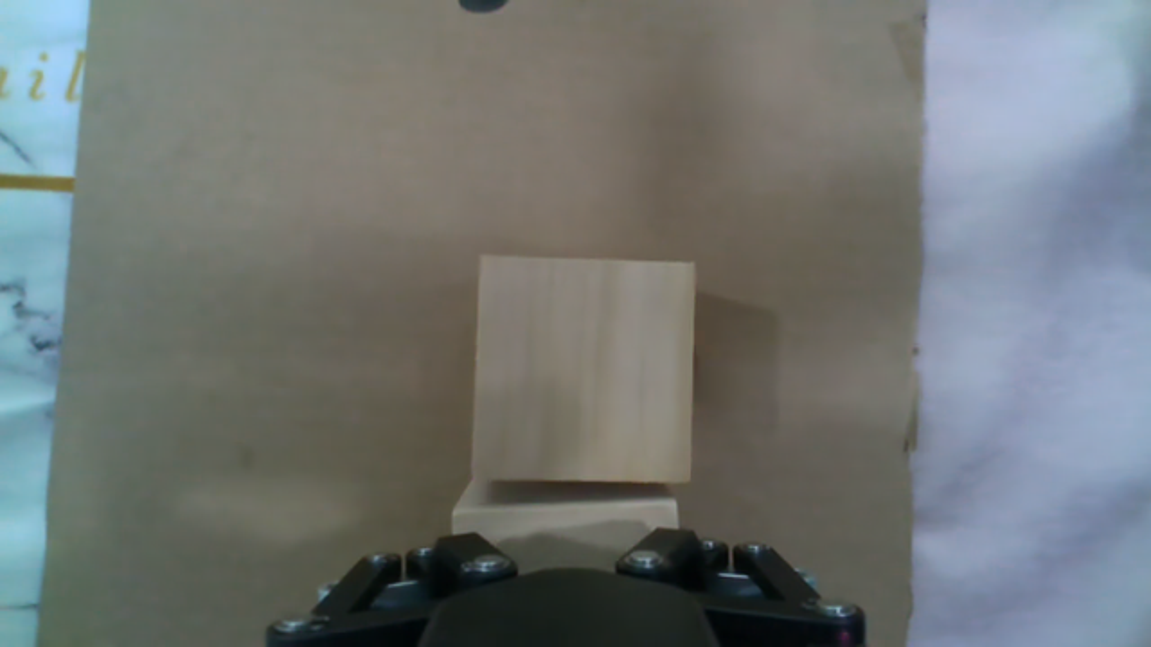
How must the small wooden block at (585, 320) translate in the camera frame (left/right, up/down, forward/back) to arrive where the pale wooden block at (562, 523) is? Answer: 1 cm to the left, 5 cm down, 3 cm back
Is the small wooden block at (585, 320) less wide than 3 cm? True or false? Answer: false
